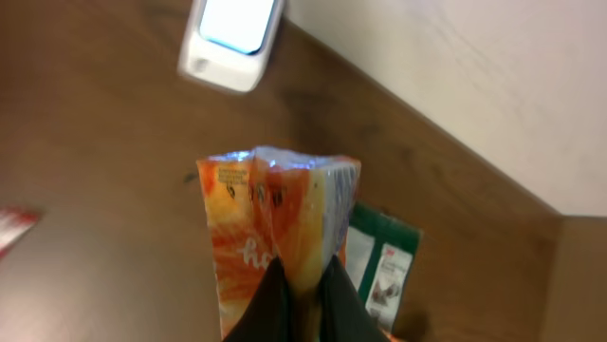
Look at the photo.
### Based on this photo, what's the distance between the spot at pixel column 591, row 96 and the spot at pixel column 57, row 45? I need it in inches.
It comes to 24.3 inches.

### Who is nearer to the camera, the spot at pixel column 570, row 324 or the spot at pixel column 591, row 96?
It looks like the spot at pixel column 591, row 96 is nearer.

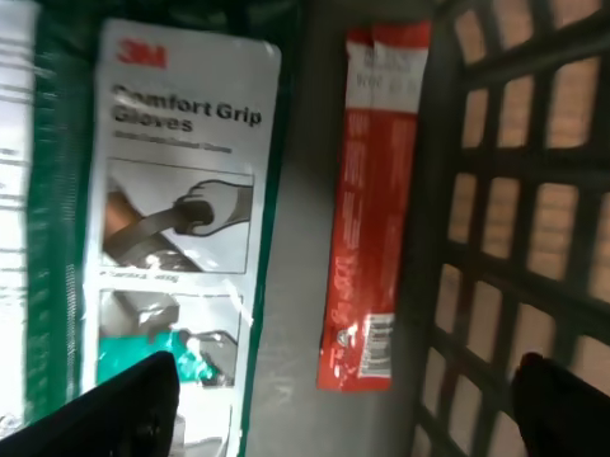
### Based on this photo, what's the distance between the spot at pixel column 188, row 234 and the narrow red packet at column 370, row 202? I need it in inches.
It comes to 2.9 inches.

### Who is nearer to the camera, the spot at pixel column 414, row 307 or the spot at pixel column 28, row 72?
It looks like the spot at pixel column 28, row 72 is nearer.

